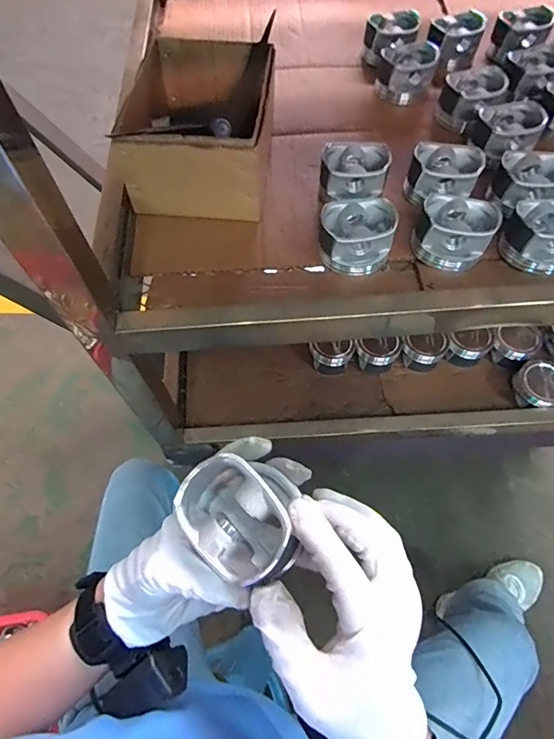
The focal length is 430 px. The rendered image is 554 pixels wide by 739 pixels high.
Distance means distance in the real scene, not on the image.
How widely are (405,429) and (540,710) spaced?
0.798m

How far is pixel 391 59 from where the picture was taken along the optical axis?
0.609 metres

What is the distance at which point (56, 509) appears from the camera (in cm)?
113.1

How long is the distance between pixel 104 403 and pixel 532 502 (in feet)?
4.028

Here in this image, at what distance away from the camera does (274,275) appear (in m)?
0.469

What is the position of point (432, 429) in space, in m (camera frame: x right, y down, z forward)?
(0.237, 0.092, 0.664)

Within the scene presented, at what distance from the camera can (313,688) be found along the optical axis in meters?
0.236

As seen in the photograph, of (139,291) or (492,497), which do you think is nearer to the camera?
(139,291)

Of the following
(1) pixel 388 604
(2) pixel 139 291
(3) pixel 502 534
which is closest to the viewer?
(1) pixel 388 604

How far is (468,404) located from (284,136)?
492mm

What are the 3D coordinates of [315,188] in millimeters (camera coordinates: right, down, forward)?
(46, -218, 528)

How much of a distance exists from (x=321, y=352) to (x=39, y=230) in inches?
19.53

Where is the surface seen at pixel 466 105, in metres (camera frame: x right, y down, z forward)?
(0.244, -0.339, 0.572)

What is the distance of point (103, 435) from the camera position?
47.53 inches

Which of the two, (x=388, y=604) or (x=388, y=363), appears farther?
(x=388, y=363)

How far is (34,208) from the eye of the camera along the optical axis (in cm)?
27.3

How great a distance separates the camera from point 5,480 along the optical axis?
117.8 centimetres

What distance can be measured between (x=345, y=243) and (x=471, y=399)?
1.350 feet

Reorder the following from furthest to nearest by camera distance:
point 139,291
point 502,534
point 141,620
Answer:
point 502,534, point 139,291, point 141,620

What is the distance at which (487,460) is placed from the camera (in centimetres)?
112.5

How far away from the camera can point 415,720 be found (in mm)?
258

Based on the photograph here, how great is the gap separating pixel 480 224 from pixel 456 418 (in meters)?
0.330

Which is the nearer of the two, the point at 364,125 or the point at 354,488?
the point at 364,125
